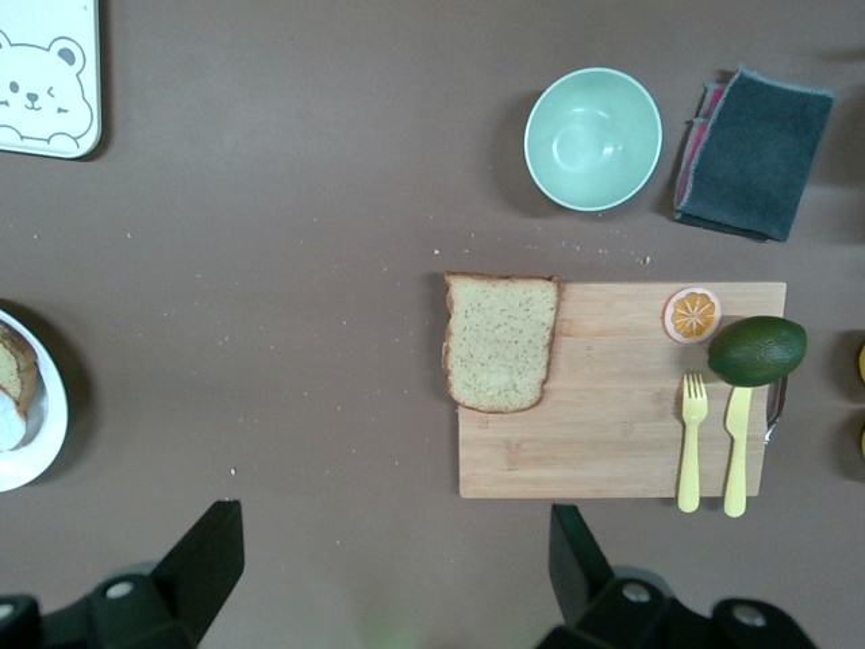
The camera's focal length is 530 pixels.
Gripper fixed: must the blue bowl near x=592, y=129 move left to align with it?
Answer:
Yep
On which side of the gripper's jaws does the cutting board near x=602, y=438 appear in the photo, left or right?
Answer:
right
